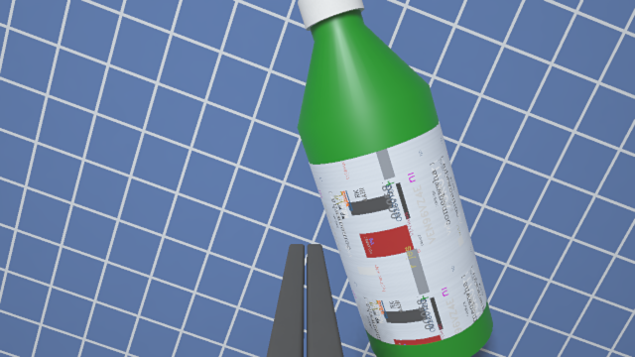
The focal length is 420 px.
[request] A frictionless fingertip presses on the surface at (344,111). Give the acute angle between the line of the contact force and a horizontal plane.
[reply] 58 deg.
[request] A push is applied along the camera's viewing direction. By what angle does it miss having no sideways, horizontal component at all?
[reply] 12 deg.
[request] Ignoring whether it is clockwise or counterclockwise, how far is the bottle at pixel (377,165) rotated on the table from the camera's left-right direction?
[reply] 72 deg.
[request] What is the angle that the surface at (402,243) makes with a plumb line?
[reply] 86 deg.
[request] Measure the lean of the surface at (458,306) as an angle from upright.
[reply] 65 deg.
